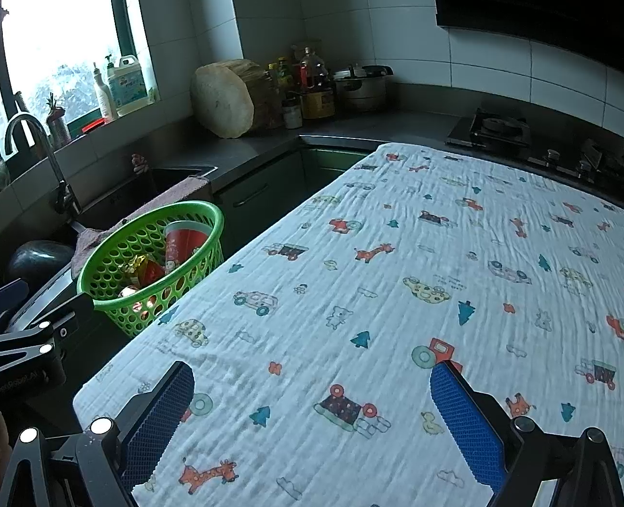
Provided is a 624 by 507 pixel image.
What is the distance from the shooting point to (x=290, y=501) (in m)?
0.146

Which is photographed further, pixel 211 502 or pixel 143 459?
pixel 211 502

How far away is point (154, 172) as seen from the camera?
90.6cm

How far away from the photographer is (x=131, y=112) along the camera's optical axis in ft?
2.839

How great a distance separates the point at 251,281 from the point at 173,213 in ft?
0.991

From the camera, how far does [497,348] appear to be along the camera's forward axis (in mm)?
216

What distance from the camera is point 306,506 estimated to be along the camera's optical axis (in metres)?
0.142

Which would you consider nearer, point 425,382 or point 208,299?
point 425,382

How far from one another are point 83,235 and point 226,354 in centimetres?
60.0

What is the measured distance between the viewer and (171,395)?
3.37 inches

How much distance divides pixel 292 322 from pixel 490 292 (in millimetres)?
208

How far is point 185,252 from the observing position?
0.415 m

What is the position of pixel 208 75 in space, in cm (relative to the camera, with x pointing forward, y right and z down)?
(87.4, -36.0, -64.3)

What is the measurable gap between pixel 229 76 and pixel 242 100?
99 mm

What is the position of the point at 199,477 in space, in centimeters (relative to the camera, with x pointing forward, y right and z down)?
(16.2, -8.4, 16.3)

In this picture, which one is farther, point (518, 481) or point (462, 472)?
point (462, 472)

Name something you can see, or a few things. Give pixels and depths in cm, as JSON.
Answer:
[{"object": "cartoon cloth", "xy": [408, 290], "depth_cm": 28.9}]

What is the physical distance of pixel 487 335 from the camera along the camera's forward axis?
229 millimetres
